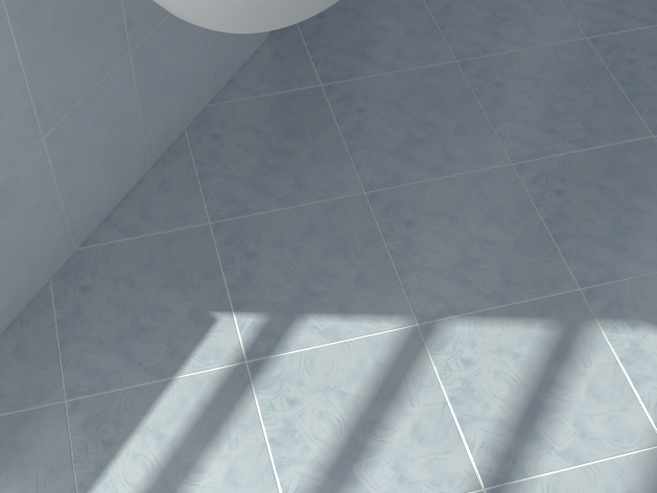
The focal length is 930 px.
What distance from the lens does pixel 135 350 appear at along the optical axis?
171 cm

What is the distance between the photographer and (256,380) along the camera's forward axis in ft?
5.53

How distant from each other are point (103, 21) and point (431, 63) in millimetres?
888

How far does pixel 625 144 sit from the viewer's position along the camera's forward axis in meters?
2.07

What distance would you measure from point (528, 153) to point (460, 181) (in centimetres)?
18

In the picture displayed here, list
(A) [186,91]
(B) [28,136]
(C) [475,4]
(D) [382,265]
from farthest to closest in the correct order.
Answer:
(C) [475,4] > (A) [186,91] > (D) [382,265] > (B) [28,136]

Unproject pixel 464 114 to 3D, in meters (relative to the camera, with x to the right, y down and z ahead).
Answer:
(0.30, -0.30, 2.11)

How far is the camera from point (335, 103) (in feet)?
6.92

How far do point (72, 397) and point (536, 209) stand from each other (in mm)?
1005

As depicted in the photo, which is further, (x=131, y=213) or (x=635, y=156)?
(x=635, y=156)

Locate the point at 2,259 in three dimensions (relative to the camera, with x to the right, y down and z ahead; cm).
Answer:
(-58, 2, 161)

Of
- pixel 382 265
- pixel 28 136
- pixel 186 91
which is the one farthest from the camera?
pixel 186 91

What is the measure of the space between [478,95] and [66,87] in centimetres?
99

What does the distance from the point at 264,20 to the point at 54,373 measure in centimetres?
80

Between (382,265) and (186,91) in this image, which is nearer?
(382,265)

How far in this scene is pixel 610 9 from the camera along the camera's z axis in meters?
2.34

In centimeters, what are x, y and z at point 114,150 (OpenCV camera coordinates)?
(-42, -19, 180)

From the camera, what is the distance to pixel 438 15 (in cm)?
231

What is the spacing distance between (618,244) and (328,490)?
0.79 metres

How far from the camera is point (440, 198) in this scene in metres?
1.96

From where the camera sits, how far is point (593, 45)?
2.26 m

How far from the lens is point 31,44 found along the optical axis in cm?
143
